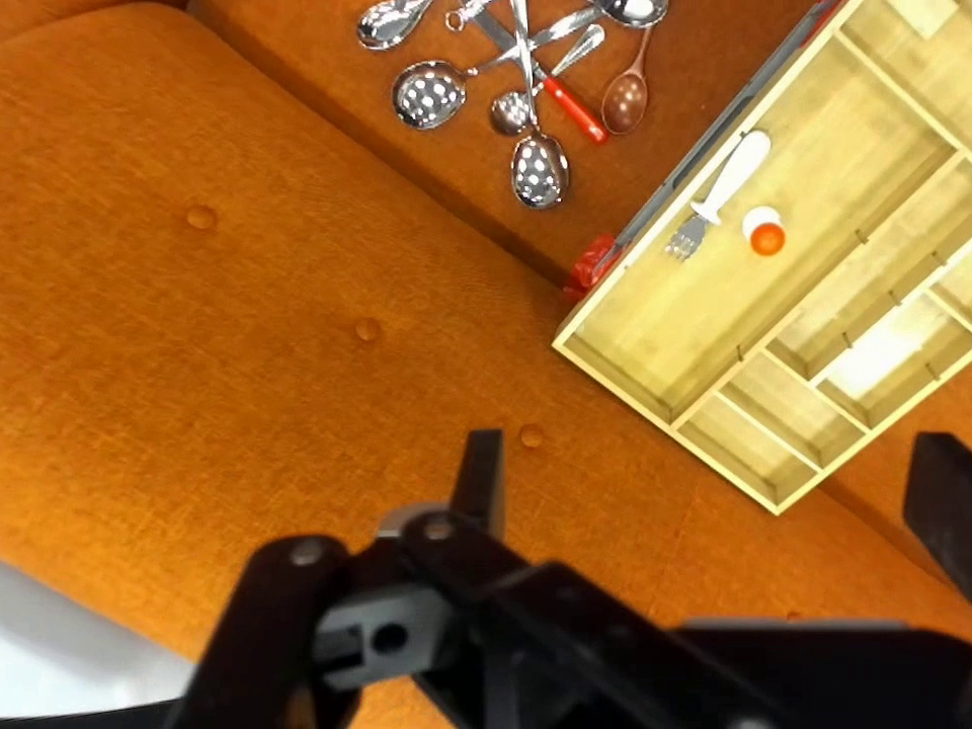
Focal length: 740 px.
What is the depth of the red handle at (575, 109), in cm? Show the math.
True size ~ 8.7 cm
Edge pixels: (546, 77), (604, 141)
Apparent size = sqrt((604 - 546)**2 + (141 - 77)**2) = 86 px
Depth = focal length * true size / apparent size = 740 * 8.7 / 86 = 74.9 cm
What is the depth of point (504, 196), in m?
0.84
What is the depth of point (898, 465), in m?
0.91
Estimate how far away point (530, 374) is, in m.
0.74
